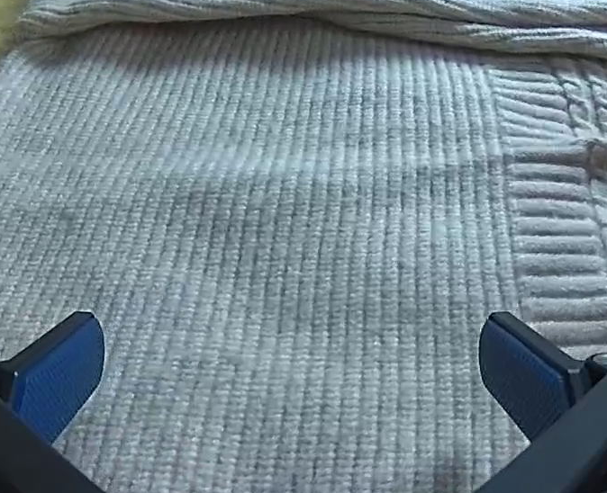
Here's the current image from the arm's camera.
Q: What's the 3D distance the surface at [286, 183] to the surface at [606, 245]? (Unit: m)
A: 0.110 m
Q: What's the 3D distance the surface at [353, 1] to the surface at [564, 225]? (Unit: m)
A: 0.136 m
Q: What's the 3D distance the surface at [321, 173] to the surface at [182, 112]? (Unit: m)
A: 0.066 m
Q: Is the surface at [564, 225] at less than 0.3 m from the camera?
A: yes
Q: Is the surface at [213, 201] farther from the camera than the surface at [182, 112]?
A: no
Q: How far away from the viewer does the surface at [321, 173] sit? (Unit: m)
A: 0.227 m
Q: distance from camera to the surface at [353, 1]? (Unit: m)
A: 0.278 m
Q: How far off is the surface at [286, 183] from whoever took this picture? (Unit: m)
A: 0.223 m
